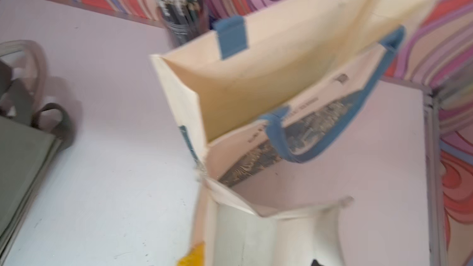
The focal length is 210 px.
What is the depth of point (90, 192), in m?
0.413
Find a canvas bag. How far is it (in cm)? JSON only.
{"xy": [258, 127], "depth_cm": 21.0}
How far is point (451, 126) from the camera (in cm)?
49.9
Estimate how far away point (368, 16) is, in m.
0.294
